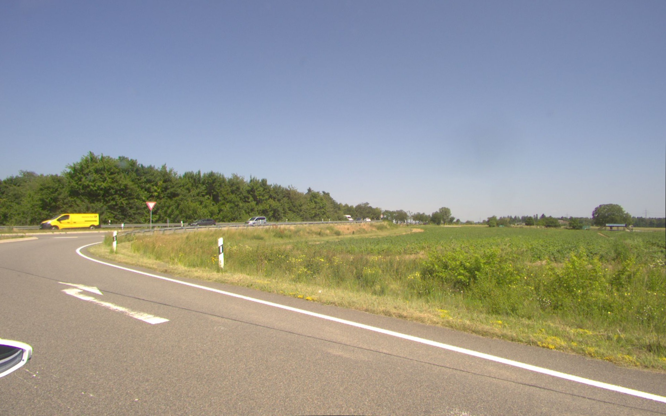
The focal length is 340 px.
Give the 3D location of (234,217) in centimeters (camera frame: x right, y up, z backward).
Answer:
(-1917, -61, -6585)

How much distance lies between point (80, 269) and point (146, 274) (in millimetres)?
2505

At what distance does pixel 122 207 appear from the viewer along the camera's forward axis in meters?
48.9

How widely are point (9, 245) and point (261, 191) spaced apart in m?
55.0

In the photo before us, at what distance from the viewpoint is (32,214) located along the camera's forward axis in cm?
4619

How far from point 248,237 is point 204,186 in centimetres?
2743

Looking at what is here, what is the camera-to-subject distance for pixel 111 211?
160ft

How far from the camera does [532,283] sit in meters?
7.74

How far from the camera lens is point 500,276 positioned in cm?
869

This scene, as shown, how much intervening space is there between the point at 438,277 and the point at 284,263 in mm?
5515

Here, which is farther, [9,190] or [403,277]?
[9,190]

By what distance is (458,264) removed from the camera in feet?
31.0

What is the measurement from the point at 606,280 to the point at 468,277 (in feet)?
9.86

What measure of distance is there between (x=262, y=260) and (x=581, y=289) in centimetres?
977

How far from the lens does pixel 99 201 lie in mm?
46764

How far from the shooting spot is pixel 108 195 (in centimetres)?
4831

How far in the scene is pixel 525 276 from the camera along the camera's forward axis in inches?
339

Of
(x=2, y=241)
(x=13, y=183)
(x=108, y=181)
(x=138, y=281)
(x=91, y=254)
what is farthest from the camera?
(x=13, y=183)

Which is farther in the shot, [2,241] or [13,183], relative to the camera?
[13,183]

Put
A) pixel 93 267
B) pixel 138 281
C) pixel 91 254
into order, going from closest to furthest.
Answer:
pixel 138 281 < pixel 93 267 < pixel 91 254

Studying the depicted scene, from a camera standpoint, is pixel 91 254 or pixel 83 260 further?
pixel 91 254

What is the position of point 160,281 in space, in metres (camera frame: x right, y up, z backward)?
(-4.30, -1.60, -8.44)

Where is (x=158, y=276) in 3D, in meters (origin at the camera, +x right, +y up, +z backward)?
(-4.74, -1.63, -9.23)
